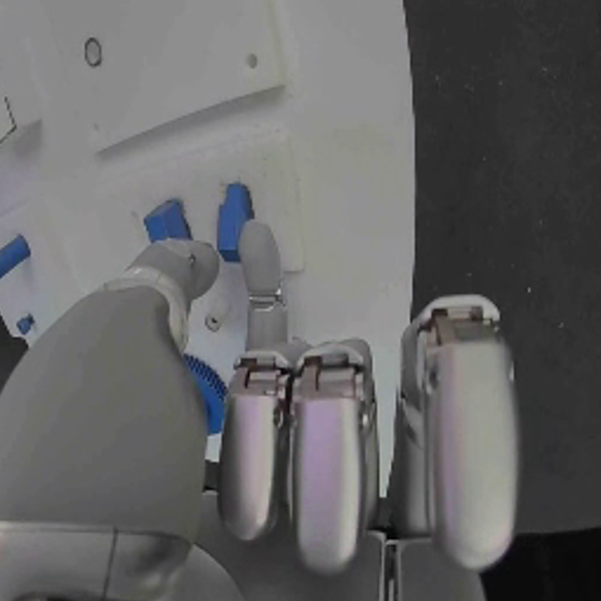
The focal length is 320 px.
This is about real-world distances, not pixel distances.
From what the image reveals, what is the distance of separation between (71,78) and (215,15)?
3.33 inches

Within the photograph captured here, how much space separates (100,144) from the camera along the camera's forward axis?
5.36 inches

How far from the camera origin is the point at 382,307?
164mm

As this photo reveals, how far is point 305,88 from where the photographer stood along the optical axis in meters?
0.12

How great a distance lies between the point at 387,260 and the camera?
0.15 meters

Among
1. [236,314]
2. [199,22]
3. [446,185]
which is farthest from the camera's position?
[236,314]

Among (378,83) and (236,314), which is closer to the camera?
(378,83)

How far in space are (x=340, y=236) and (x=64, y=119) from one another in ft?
0.53

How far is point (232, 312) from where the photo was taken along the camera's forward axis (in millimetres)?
176

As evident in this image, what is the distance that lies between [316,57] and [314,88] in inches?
0.41

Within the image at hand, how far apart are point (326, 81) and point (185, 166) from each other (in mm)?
71

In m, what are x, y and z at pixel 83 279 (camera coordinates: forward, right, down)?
(0.185, -0.148, -0.013)

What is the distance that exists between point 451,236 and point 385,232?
0.109 feet

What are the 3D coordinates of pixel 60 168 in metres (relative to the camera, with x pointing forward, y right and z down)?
(0.152, -0.144, -0.069)

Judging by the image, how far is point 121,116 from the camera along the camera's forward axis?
0.422ft

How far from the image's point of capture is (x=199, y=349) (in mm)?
194

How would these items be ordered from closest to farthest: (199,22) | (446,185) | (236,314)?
(199,22) < (446,185) < (236,314)

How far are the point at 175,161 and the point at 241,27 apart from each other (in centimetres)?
5.9

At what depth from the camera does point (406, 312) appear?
0.16 metres

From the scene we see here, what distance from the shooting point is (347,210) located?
0.15m

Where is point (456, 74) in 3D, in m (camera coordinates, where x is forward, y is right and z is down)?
(0.118, 0.070, -0.074)

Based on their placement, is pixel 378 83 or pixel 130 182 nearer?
pixel 378 83

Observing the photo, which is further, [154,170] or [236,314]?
[236,314]
